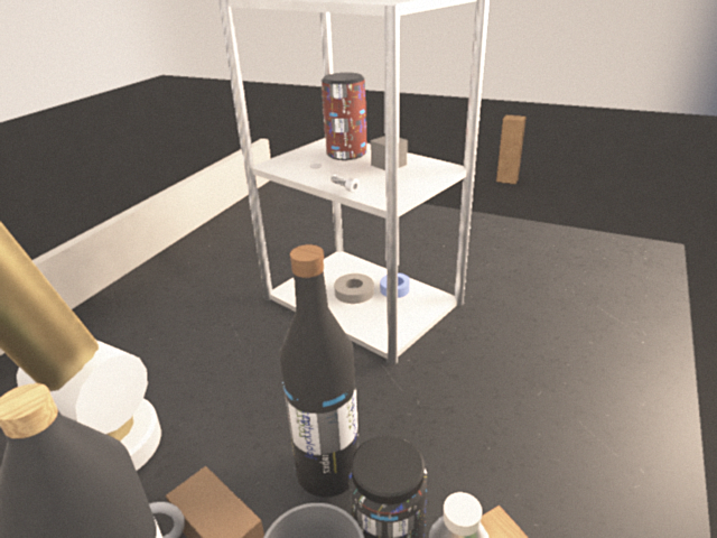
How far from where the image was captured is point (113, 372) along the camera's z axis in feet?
1.954

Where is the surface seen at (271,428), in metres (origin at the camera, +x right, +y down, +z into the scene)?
(-0.114, 0.210, 0.702)

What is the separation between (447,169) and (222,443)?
494 mm

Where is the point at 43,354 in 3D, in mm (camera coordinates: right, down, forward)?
(-318, 86, 537)

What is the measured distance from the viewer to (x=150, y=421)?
2.207 feet

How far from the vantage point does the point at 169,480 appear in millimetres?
639

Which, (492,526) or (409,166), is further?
(409,166)

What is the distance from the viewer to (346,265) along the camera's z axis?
3.381 ft

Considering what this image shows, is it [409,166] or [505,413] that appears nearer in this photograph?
[505,413]

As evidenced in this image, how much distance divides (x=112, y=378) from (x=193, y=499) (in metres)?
0.161

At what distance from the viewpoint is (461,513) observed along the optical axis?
16.90 inches

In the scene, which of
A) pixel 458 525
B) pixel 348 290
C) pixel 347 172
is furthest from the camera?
pixel 348 290

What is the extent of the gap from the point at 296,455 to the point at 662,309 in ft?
2.175

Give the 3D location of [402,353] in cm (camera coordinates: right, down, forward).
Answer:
(6.8, 13.0, 82.0)

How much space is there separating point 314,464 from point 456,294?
0.429 metres

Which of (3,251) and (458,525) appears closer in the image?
(458,525)

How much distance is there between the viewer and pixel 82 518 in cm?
33.6

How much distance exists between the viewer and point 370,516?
18.55 inches

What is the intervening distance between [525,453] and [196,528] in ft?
1.273

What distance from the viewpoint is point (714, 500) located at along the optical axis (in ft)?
4.230

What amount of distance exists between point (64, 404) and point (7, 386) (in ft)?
0.988

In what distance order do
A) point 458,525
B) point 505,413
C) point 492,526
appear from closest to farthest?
point 458,525 < point 492,526 < point 505,413

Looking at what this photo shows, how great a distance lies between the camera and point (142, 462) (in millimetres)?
653
